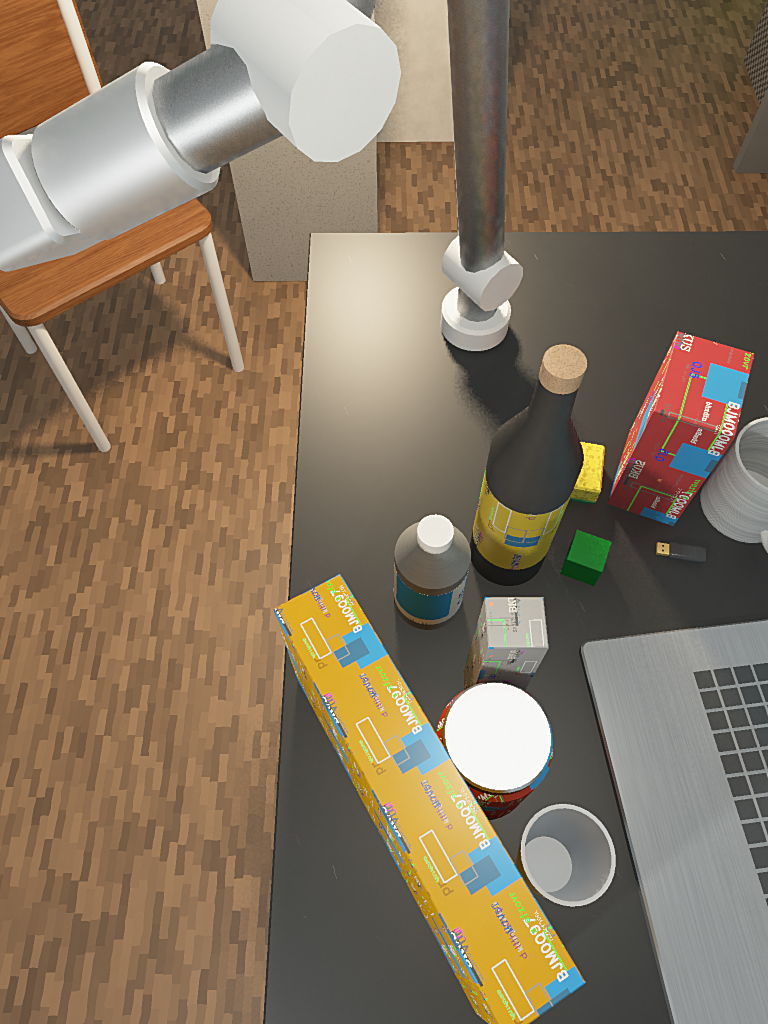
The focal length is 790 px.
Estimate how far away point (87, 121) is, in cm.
37.6
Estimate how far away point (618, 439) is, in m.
0.868
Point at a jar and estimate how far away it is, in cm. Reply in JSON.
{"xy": [497, 744], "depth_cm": 58.3}
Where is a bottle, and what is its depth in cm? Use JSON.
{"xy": [530, 475], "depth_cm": 61.3}
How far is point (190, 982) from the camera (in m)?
1.344
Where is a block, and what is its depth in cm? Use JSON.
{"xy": [586, 558], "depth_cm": 76.0}
